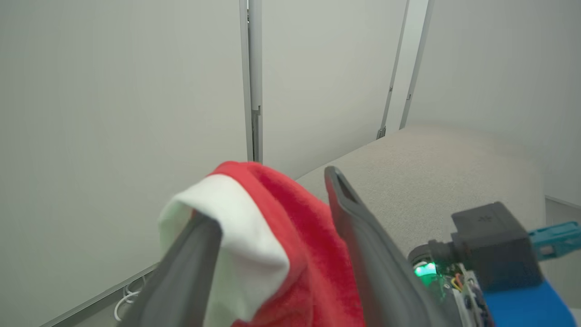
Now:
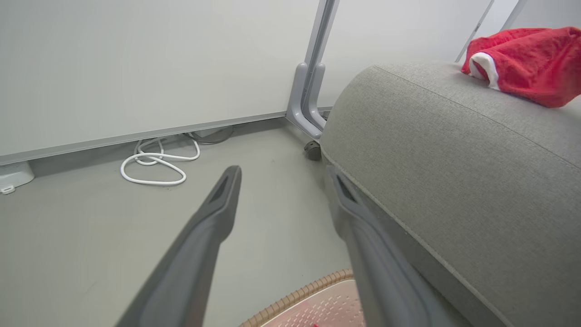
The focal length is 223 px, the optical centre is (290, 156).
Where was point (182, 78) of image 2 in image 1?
[152, 229]
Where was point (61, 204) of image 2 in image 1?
out of view
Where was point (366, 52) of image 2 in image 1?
[301, 149]
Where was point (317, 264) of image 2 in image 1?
out of view
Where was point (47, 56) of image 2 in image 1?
[50, 254]
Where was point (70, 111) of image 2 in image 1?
[69, 283]
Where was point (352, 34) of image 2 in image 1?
[284, 144]
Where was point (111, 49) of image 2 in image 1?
[96, 233]
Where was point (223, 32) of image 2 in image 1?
[178, 189]
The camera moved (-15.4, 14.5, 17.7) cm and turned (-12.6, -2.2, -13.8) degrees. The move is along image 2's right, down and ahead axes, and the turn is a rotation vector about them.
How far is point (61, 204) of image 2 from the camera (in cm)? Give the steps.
Same point in image 1: out of view, so can't triangulate
Depth ≈ 41.8 cm
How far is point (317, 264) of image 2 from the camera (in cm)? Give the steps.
Same point in image 1: out of view, so can't triangulate
Depth ≈ 44.1 cm
